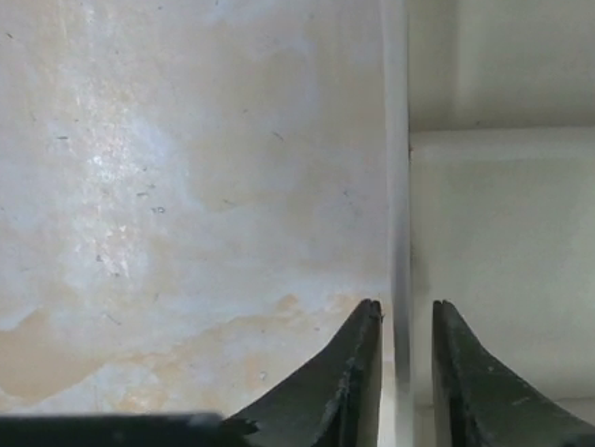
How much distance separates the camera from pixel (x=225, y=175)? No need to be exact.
16 cm
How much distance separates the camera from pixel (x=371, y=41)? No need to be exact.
14 cm
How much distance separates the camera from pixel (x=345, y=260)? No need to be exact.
16 cm
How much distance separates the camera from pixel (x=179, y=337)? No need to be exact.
18 cm
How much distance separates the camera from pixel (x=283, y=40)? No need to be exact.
14 cm
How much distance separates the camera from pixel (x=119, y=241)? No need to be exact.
17 cm
